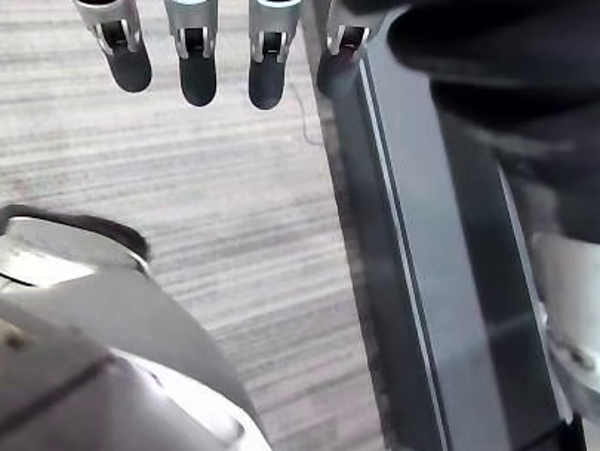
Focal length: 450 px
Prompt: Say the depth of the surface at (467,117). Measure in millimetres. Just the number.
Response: 83

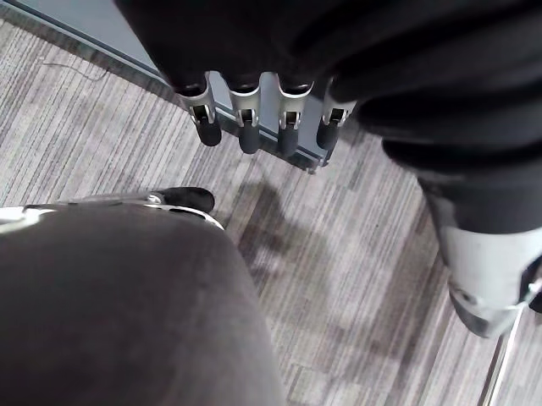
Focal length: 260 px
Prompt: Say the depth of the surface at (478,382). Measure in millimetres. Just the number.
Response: 755

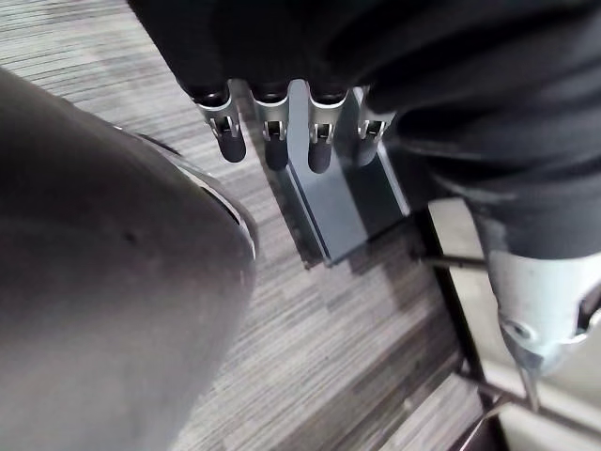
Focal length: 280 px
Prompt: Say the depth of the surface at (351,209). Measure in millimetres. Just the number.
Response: 732

